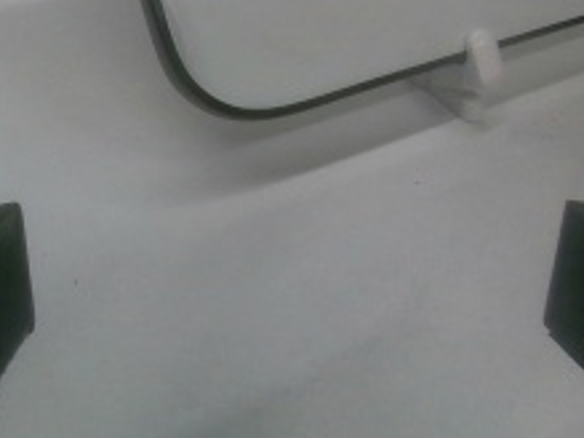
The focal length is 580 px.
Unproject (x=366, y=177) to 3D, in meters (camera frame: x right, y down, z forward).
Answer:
(0.027, -0.015, 0.217)

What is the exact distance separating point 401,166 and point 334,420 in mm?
102

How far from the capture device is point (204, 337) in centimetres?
16.7

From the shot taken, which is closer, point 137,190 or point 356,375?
point 356,375

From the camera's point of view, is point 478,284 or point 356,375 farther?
point 478,284

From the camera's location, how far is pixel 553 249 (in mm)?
204

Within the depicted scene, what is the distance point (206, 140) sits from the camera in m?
0.222

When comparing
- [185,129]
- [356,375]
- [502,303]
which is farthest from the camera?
[185,129]

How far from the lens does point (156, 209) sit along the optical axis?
0.196 metres

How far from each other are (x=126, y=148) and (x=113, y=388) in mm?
95

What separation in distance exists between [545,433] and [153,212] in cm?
13.2

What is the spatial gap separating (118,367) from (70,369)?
0.013 m

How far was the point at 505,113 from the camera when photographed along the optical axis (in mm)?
249

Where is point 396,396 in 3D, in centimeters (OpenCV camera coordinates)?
(2.8, 4.8, 16.3)

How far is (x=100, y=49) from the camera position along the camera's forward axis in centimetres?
25.4

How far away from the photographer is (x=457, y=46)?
220 mm

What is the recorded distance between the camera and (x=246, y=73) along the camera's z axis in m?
0.181

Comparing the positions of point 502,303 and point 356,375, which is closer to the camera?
point 356,375

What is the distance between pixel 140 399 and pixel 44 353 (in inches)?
1.22

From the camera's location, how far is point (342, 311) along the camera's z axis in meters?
0.179

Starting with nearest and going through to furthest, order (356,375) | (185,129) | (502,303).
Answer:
(356,375), (502,303), (185,129)

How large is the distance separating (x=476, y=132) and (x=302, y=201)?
8.3 cm

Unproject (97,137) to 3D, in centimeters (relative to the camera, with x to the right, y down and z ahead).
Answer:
(-7.5, -3.1, 21.6)
